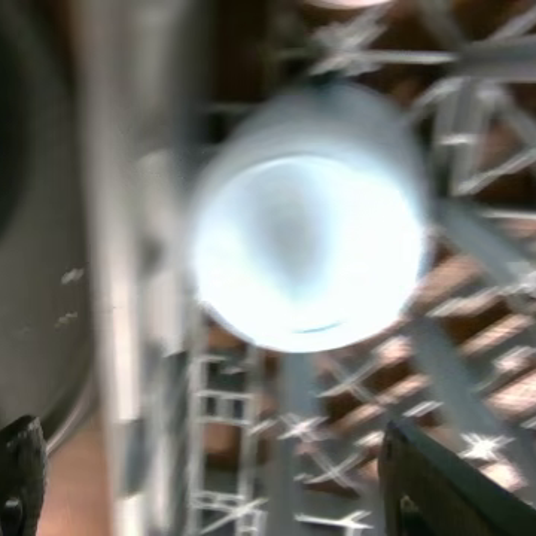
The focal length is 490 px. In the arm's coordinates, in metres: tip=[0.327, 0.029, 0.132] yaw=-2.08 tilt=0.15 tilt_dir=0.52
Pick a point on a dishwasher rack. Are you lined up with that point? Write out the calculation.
Dishwasher rack: pixel (527, 362)
Where the gripper would land: (244, 243)
Gap right in the picture ≈ 0.132 m
Gap up in the picture ≈ -0.051 m
Picture right, in the arm's axes = (cos(yaw), sin(yaw)) = (cos(-2.08), sin(-2.08)) = (-0.487, -0.873)
Picture up, in the arm's axes = (-sin(yaw), cos(yaw)) = (0.873, -0.487)
Move = gap right × picture right + gap up × picture up = 0.132 × (-0.487, -0.873) + (-0.051) × (0.873, -0.487) = (-0.109, -0.090) m
New position = tip + move = (0.327, 0.029) + (-0.109, -0.090) = (0.218, -0.061) m
Length of the move = √((-0.109)² + (-0.090)²) = 0.141 m
Lined up (within 0.02 m)? 0.141 ≥ 0.02, so no
